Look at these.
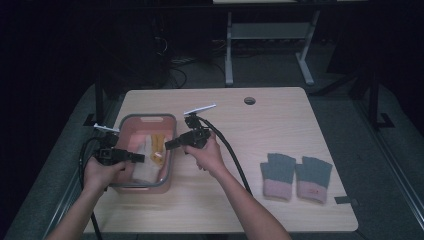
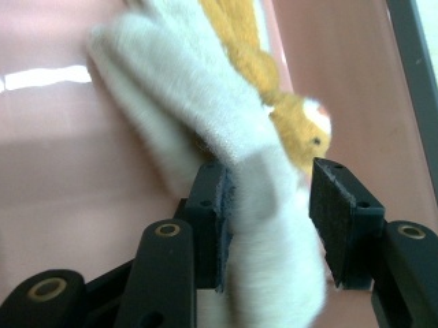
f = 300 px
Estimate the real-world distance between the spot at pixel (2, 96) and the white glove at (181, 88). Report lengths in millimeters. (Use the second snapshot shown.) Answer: 85 mm
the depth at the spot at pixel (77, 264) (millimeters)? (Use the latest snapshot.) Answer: 143 mm
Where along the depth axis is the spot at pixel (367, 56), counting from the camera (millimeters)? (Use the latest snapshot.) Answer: 156 mm
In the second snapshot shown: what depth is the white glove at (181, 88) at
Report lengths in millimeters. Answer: 114 mm
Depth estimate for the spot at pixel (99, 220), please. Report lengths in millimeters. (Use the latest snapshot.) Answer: 150 mm
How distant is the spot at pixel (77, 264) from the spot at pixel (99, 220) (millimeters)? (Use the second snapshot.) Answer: 21 mm
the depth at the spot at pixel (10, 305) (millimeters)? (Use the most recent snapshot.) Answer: 53 mm
